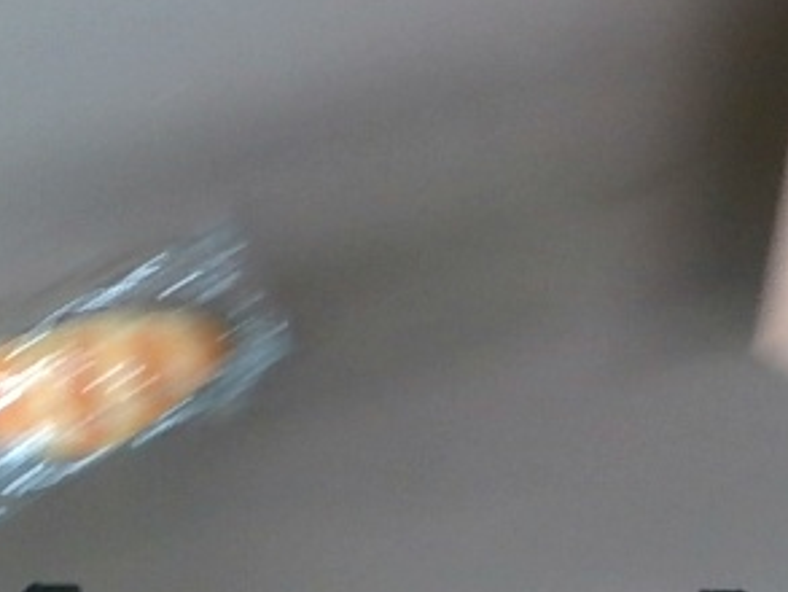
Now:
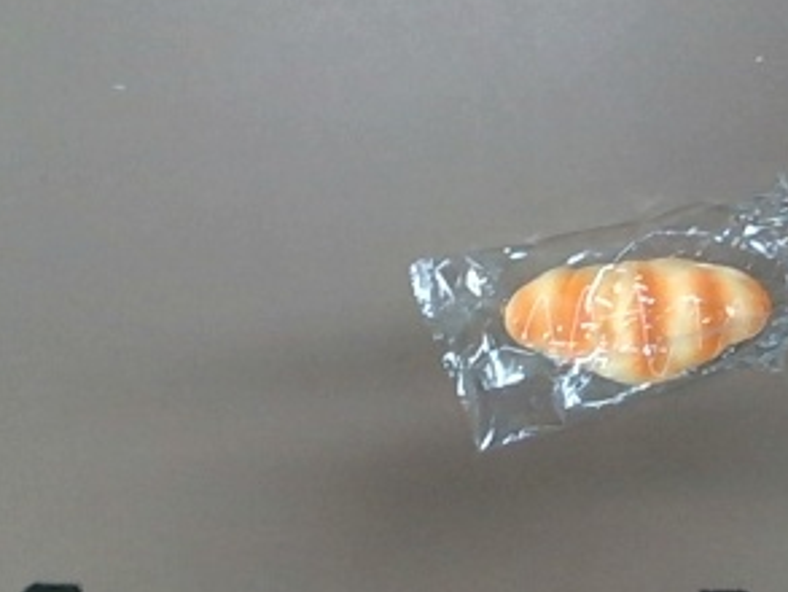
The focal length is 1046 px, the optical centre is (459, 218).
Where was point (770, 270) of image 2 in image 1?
[222, 308]
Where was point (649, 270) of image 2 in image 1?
[84, 335]
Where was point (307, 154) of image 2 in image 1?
out of view
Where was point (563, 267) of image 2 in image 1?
out of view
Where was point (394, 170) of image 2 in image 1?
out of view
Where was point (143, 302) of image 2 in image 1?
out of view
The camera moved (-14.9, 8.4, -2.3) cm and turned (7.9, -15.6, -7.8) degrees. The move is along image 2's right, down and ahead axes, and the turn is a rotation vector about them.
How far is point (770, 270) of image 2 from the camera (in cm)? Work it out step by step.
Match in image 1: (222, 308)
Lens distortion: small
Without the rotation = (222, 308) rotated by (-7.9, 15.6, 7.8) degrees = (489, 438)
Disparity in x = 489 − 770 = -281 px
Pixels from centre = 489 − 459 = 30 px
Depth = (focal length × move right − pixels from centre × move ahead) / disparity = (1046 × (-14.9) − 30 × (-2.3)) / (-281) = (-15585.4 − (-69)) / (-281) = -15516.4 / (-281) = 55.2 cm
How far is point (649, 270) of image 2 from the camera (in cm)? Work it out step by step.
Match in image 1: (84, 335)
Lens distortion: small
Without the rotation = (84, 335) rotated by (-7.9, 15.6, 7.8) degrees = (357, 442)
Disparity in x = 357 − 649 = -292 px
Pixels from centre = 357 − 459 = -102 px
Depth = (focal length × move right − pixels from centre × move ahead) / disparity = (1046 × (-14.9) − (-102) × (-2.3)) / (-292) = (-15585.4 − 234.6) / (-292) = -15820 / (-292) = 54.2 cm
